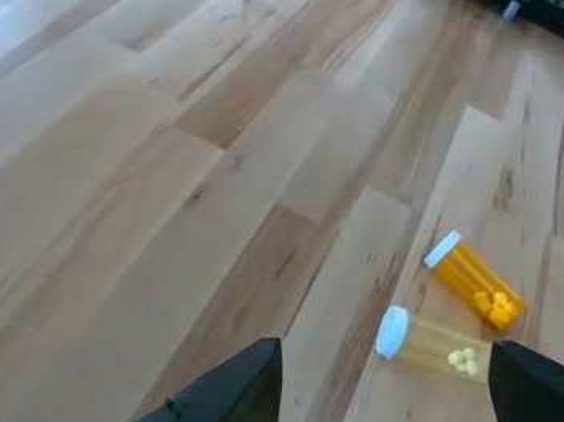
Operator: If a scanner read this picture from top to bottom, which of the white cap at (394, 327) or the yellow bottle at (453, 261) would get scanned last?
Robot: The white cap
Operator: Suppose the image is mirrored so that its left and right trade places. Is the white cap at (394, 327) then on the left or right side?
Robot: Left
